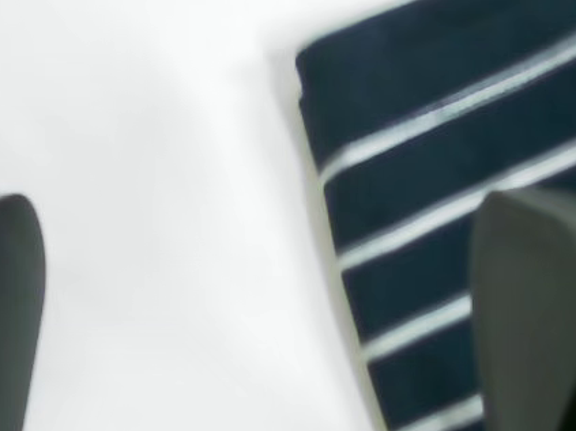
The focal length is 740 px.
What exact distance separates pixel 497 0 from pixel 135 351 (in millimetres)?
163

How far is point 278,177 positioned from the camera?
9.82 inches

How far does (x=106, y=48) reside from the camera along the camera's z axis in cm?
27.1

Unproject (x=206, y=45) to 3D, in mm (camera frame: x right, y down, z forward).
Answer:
(-29, -58, 263)

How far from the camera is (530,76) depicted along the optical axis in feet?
0.754

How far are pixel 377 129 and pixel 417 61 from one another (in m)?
0.025

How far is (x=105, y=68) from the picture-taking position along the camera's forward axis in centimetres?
26.9

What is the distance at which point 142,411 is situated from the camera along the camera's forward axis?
0.818 feet

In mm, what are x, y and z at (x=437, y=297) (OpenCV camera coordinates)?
(46, 25, 226)

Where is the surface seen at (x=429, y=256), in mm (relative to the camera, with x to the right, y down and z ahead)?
(43, 13, 227)

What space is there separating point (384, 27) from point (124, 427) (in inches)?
6.24

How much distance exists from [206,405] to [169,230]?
0.061 meters

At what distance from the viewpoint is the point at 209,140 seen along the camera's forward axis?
10.10 inches

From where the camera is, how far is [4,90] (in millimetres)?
274

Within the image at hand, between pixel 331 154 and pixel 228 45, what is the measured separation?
57 mm

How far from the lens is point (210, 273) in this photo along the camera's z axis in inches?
9.83

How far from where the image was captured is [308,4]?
0.258 m
